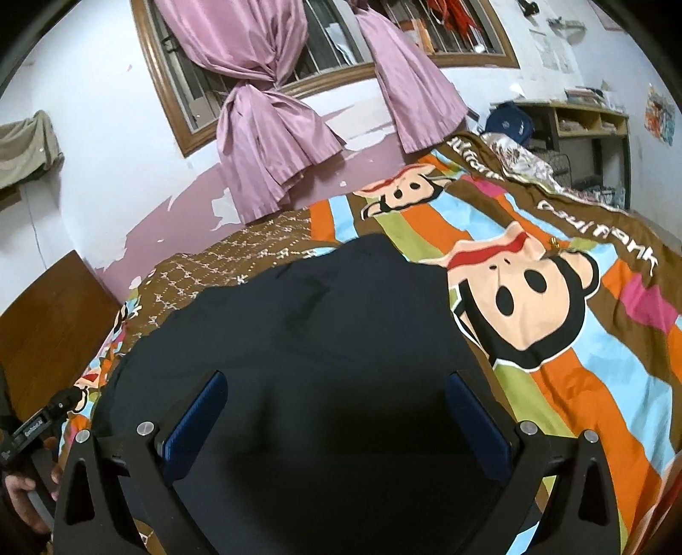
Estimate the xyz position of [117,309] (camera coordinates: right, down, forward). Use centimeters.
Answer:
(-125.5, 7.0, 109.8)

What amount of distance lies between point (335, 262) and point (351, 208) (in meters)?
0.606

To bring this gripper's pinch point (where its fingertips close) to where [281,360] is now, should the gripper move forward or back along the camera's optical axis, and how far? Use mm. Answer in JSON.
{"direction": "forward", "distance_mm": 49}

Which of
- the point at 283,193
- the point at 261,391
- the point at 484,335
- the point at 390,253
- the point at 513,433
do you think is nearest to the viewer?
the point at 513,433

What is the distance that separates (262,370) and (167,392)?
3.98 inches

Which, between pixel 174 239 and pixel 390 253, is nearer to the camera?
pixel 390 253

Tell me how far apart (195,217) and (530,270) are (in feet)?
3.991

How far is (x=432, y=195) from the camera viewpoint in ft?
2.360

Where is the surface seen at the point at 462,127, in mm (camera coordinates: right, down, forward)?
(570, -776, 911)

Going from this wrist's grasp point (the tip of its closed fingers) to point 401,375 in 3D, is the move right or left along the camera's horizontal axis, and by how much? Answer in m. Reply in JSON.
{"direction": "right", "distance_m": 0.039}

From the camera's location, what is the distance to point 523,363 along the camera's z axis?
0.253 m

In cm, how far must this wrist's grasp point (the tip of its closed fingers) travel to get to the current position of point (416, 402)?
5.3

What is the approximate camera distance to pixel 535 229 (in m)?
0.440

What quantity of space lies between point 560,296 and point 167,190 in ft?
4.460

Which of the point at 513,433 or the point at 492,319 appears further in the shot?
the point at 492,319

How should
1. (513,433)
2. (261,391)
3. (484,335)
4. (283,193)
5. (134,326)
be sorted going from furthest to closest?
(283,193), (134,326), (484,335), (261,391), (513,433)

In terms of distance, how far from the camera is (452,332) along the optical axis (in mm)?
168

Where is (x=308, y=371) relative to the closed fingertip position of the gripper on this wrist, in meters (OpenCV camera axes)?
(-0.021, 0.013, 0.040)

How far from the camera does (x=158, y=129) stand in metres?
0.767

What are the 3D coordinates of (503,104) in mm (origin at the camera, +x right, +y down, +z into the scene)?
(748, -869, 758)

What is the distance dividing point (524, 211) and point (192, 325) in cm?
70.5

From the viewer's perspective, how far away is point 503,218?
1.542ft

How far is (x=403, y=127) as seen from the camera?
35.01 inches

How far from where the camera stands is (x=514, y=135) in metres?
0.710

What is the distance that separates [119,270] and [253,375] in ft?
4.812

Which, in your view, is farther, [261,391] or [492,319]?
[492,319]

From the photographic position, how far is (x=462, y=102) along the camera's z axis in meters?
0.813
